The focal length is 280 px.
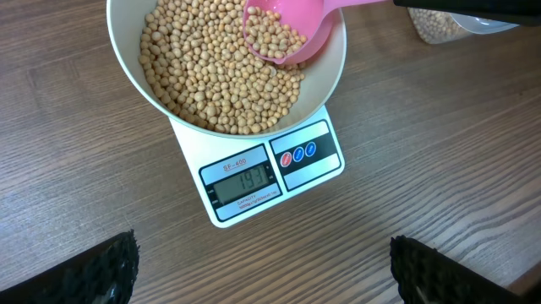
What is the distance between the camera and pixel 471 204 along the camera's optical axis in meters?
0.353

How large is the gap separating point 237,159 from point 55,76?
18.2 centimetres

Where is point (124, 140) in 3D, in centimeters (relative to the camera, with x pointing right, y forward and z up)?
(-13.8, 25.6, 1.1)

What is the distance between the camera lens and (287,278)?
28.2 centimetres

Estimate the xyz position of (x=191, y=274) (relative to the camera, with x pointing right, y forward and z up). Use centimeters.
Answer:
(-7.6, 25.9, -11.5)

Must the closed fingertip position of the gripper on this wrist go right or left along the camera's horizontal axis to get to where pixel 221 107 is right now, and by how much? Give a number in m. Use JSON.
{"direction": "left", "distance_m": 0.039}

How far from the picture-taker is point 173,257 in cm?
25.6

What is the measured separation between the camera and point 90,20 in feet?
0.857

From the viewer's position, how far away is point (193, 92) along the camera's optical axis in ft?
0.709

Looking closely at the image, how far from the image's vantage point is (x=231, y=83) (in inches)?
9.13

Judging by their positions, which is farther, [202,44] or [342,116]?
[342,116]

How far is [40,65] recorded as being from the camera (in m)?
0.246

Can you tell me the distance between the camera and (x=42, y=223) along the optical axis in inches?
9.14

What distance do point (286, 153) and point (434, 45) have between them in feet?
0.881

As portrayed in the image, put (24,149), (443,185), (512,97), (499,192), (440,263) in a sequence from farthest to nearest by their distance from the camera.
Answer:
(512,97) → (499,192) → (443,185) → (24,149) → (440,263)

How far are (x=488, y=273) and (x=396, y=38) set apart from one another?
0.324 metres

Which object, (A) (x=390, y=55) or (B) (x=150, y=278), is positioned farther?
(A) (x=390, y=55)

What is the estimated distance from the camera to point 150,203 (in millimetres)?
256

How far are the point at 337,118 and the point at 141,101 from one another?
0.209 m

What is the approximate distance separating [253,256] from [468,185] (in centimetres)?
29.4

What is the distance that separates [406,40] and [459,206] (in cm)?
22.5

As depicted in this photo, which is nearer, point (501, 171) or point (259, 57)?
point (259, 57)

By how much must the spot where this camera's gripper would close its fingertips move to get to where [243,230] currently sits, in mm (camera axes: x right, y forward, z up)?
(-27, 180, -45)

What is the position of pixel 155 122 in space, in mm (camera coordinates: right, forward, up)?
(-112, 265, 28)

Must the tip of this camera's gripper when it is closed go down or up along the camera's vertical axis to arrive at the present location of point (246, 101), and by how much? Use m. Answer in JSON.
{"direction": "up", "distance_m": 0.076}

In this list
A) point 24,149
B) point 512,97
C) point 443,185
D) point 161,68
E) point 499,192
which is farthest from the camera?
point 512,97

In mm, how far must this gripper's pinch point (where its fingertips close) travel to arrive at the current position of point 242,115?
145
